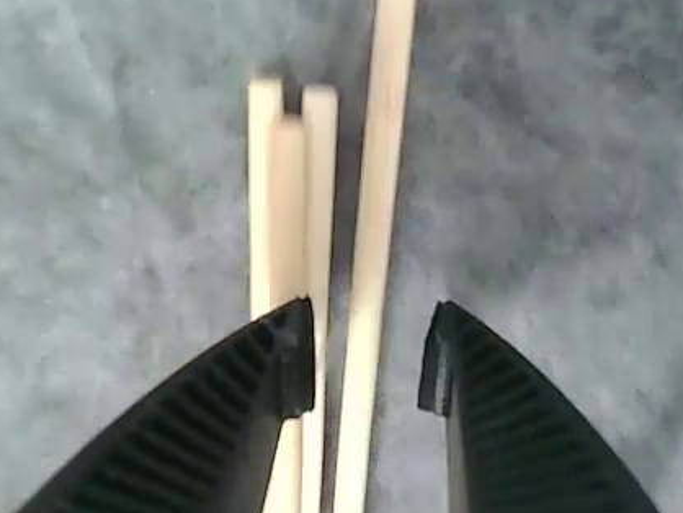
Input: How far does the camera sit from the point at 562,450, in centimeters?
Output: 9.4 cm
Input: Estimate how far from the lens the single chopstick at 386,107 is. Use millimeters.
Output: 118 mm
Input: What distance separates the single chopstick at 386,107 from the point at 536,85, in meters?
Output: 0.024 m
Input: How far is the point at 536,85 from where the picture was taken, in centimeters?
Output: 11.6 cm
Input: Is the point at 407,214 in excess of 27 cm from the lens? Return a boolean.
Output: False
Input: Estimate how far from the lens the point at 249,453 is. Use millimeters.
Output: 101 mm
